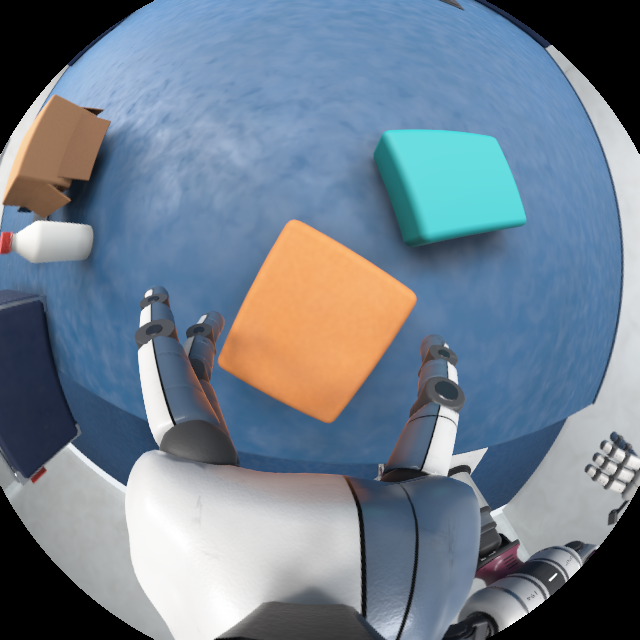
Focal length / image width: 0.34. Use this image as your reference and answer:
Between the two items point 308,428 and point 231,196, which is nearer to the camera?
point 231,196

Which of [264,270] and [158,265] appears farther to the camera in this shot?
[158,265]

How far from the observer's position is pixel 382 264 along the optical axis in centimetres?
23.9

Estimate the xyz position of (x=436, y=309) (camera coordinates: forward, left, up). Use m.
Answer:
(0.249, -0.148, 0.013)

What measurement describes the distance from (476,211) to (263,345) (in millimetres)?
248

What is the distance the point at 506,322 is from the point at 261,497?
1.242ft

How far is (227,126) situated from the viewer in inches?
7.72

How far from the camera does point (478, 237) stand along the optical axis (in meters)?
0.228

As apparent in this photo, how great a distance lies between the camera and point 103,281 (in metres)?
0.240

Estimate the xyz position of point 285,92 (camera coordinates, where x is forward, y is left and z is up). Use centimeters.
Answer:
(18.4, 4.9, 32.5)

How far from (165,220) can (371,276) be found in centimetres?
28.1

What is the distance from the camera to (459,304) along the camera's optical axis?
24.7 centimetres

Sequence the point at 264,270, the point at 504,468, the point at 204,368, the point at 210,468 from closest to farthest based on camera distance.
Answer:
the point at 210,468 < the point at 204,368 < the point at 264,270 < the point at 504,468

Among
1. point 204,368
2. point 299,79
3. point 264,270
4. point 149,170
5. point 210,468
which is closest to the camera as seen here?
point 210,468

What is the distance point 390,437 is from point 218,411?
30.3 cm

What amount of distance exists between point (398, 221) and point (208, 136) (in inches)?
11.29

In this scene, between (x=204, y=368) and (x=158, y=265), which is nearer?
(x=204, y=368)

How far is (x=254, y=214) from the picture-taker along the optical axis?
0.227 meters

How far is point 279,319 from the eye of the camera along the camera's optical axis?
16.1 cm

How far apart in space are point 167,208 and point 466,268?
1.362 ft

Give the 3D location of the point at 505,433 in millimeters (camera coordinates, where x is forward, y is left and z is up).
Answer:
(303, -405, -248)

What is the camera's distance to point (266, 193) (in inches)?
8.71

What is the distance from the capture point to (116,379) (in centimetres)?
27.8
